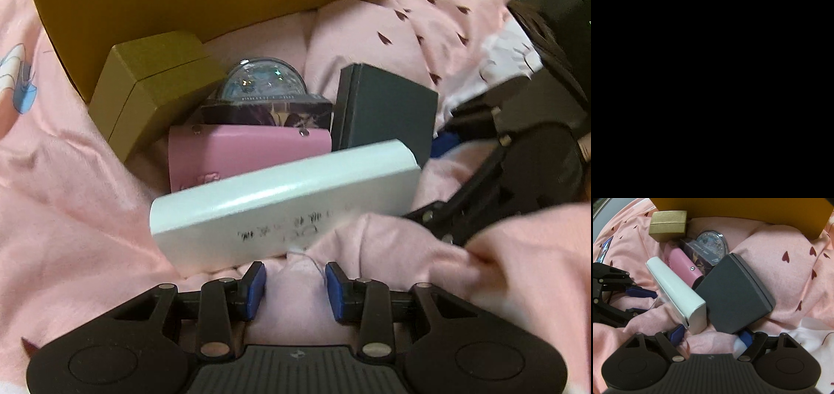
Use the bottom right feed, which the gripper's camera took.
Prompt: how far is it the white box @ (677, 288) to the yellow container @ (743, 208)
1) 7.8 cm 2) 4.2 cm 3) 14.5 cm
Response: 3)

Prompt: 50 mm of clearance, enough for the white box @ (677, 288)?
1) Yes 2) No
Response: 1)

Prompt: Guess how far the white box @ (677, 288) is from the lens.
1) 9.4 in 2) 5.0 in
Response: 2)

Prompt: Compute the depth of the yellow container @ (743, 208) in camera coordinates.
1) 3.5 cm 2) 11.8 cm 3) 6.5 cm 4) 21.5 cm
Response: 2)

